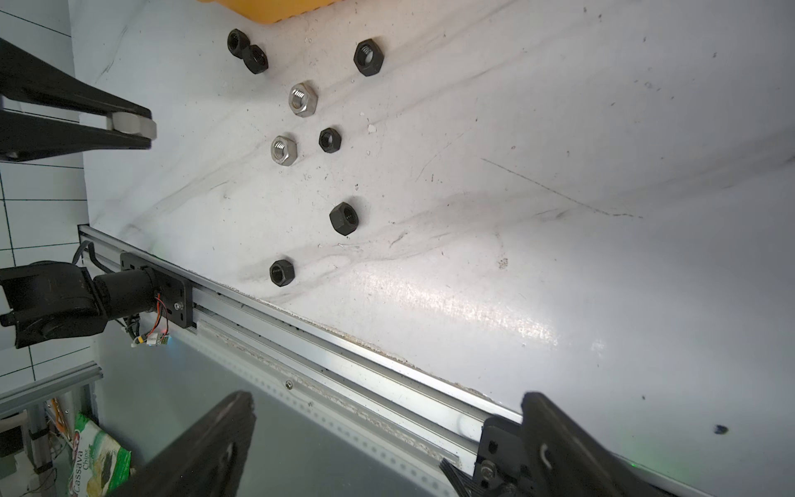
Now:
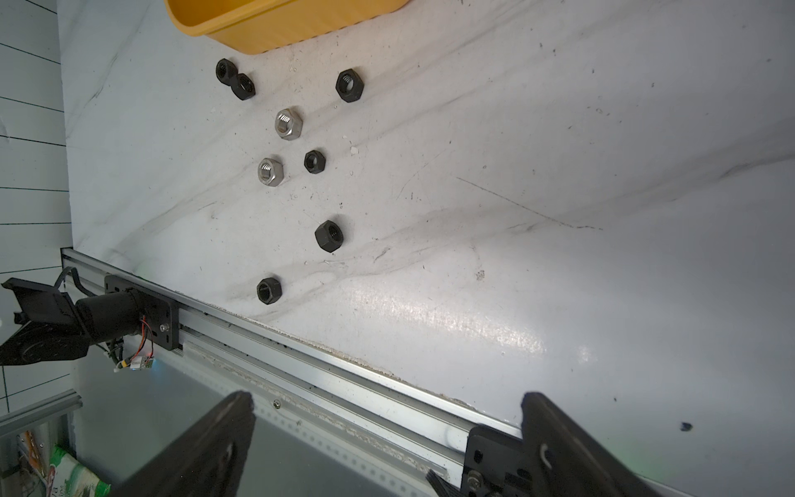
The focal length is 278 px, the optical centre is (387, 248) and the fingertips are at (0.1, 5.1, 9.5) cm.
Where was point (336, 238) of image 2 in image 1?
[351, 221]
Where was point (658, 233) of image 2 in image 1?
[706, 224]
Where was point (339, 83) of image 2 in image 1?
[357, 55]
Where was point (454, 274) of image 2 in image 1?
[475, 262]
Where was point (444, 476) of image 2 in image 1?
[457, 463]
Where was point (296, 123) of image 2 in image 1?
[311, 99]
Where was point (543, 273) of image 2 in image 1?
[571, 263]
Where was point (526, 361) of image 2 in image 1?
[548, 354]
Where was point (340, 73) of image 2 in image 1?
[359, 43]
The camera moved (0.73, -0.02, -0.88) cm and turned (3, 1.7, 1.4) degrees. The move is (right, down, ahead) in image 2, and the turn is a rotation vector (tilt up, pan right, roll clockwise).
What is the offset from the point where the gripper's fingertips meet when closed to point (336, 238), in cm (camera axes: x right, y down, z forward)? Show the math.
Same point in image 1: (351, 221)
Lens distortion: small
Corrected for the turn = (351, 221) rotated by (-3, -1.7, -1.4) degrees = (342, 237)
Parallax in x = 342 - 336 = 6 px, too small to triangulate
Depth by eye ≈ 25.7 cm
Right of the camera = (x - centre x) * depth / focal length = (336 - 387) * 25.7 / 278 = -4.7 cm
Down from the camera = (y - centre y) * depth / focal length = (238 - 248) * 25.7 / 278 = -0.9 cm
From the fingertips = (right, down, depth) - fingertips = (-4.7, -0.9, 25.7) - (0.1, 5.1, 9.5) = (-4.8, -6.0, 16.2) cm
If I closed now, would that point be between the fingertips? no
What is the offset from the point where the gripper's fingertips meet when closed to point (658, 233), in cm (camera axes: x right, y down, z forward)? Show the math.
Same point in image 1: (706, 224)
Lens distortion: small
Corrected for the turn = (706, 224) rotated by (-3, -1.7, -1.4) degrees = (686, 232)
Parallax in x = 686 - 658 = 28 px
Pixels from centre = 686 - 387 = 299 px
Depth = (focal length * move right - pixels from centre * move ahead) / parallax = (278 * 0.73 - 299 * (-0.88)) / 28 = (202.94 - (-263.12)) / 28 = 466.06 / 28 = 16.6 cm
Right of the camera ≈ 16.3 cm
Down from the camera ≈ -0.8 cm
From the fingertips = (right, down, depth) - fingertips = (16.3, -0.8, 16.6) - (0.1, 5.1, 9.5) = (16.2, -5.9, 7.1) cm
If I closed now, would that point be between the fingertips? no
